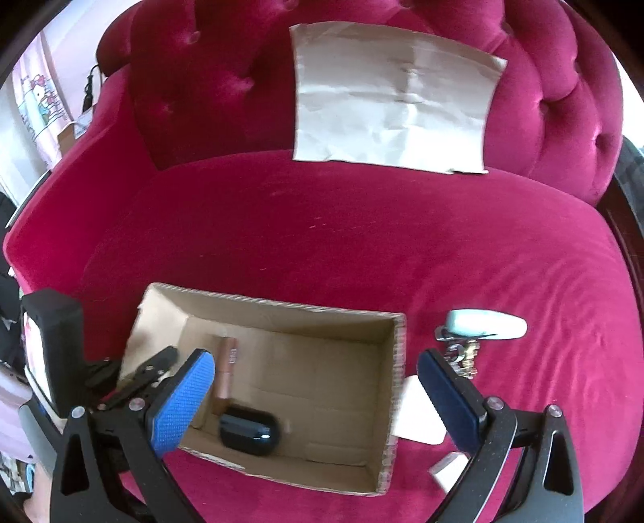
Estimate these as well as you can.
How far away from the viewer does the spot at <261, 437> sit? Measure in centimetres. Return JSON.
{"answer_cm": 13.9}
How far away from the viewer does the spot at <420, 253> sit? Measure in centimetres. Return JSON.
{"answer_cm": 22.5}
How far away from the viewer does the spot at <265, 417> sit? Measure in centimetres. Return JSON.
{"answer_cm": 15.2}
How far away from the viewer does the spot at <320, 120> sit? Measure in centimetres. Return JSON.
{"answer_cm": 30.4}
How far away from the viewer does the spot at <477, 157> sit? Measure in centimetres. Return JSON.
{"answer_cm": 28.7}
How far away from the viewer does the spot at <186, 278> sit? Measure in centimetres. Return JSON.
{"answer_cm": 23.7}
